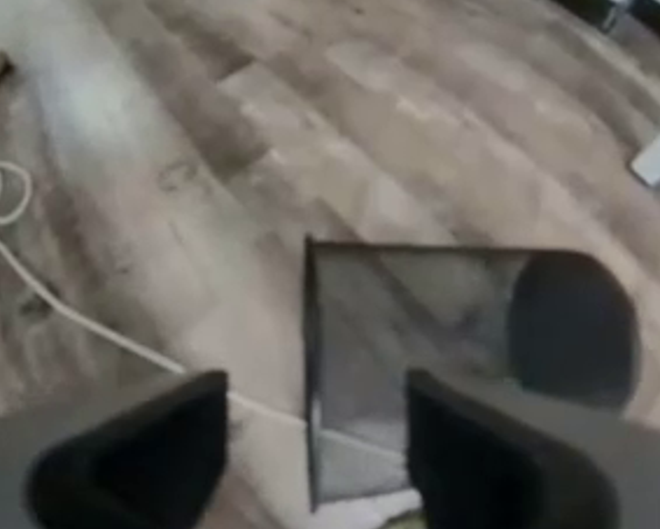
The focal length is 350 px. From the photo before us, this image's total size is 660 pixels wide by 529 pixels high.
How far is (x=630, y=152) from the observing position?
1.658ft

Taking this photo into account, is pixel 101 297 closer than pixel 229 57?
Yes

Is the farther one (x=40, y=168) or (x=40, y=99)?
(x=40, y=99)

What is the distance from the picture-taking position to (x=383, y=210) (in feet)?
1.57

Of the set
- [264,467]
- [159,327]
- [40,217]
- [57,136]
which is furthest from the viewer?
[57,136]

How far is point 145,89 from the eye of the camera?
1.856ft

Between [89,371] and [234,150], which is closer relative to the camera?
[89,371]

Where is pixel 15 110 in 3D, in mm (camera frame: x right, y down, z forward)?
(-724, -326, 570)

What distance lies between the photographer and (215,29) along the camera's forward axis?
2.026 feet

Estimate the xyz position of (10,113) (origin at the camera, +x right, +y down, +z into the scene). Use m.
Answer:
(-0.737, -0.321, 0.568)

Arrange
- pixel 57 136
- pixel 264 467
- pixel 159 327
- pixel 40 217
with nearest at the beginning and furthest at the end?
pixel 264 467, pixel 159 327, pixel 40 217, pixel 57 136

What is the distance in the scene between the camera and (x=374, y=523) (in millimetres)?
368

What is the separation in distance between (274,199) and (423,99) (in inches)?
12.19

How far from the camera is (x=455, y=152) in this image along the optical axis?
50.7 cm

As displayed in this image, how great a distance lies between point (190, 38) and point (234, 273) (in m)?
0.55

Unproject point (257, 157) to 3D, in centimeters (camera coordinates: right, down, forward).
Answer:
(-11.1, -16.4, 50.9)

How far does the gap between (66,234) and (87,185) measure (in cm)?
9.2

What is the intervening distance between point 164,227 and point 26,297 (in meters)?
0.26

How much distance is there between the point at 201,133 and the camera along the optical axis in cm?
52.6

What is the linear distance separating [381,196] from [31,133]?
0.71 meters

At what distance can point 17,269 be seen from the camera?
17.78 inches

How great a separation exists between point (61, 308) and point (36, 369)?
9.8 centimetres

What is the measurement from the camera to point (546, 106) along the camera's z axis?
0.54m
